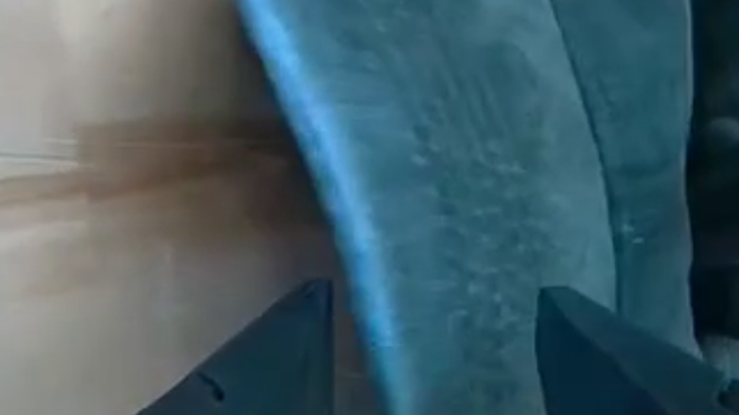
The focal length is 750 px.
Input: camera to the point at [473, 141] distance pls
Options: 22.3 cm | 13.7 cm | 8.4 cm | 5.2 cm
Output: 13.7 cm
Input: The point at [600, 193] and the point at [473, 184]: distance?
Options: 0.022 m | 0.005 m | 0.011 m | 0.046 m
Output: 0.046 m
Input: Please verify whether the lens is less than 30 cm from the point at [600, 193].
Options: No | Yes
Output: Yes
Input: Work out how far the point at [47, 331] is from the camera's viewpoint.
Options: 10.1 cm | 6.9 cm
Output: 10.1 cm
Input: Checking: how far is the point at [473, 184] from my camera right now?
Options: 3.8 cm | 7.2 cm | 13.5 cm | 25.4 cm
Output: 13.5 cm
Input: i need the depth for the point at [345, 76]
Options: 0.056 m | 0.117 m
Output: 0.117 m
